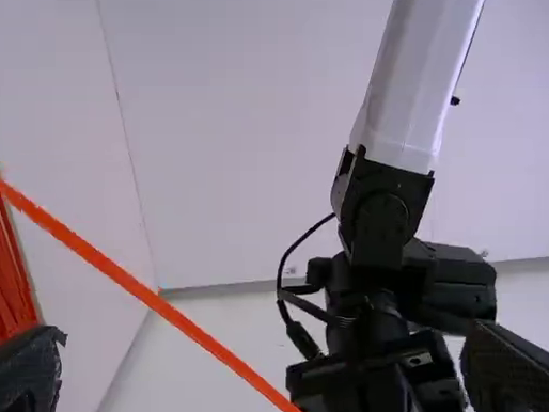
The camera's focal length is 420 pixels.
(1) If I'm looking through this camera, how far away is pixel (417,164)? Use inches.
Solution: 11.3 in
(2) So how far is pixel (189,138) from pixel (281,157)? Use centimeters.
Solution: 18.8 cm
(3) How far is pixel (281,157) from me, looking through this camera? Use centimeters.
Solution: 84.5 cm
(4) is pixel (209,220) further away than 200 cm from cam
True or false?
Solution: false
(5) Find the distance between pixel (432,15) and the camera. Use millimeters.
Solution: 267 mm
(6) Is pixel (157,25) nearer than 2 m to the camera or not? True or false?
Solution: true
